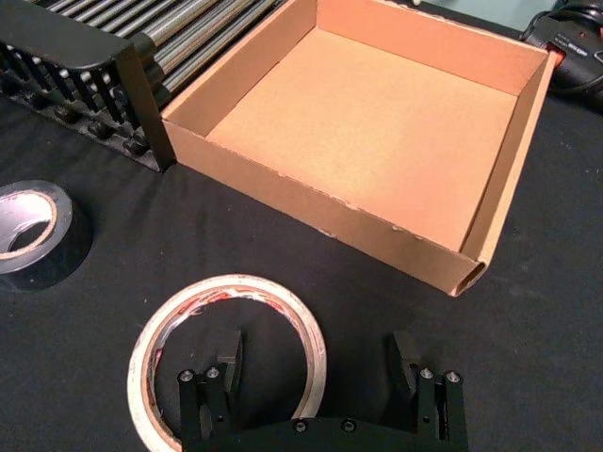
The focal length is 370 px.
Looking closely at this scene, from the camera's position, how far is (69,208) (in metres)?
0.20

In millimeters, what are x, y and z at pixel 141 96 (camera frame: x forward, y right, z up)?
(201, -88, 74)

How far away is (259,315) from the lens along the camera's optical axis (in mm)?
199

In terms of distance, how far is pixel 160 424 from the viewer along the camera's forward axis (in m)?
0.16

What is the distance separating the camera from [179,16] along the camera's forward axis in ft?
0.69

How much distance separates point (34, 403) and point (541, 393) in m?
0.24

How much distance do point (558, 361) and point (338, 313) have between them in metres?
0.12

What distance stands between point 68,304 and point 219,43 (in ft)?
0.63

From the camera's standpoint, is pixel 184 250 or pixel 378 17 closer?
pixel 184 250

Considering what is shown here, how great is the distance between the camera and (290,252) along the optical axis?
21.9cm

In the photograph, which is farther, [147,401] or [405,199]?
[405,199]

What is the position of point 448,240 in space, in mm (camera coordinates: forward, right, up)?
(225, 88, -6)

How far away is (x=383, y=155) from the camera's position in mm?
261

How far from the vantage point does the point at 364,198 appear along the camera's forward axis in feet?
0.79

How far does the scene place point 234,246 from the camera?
8.67 inches

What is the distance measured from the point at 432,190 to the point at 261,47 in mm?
168

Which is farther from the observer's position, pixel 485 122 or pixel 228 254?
pixel 485 122

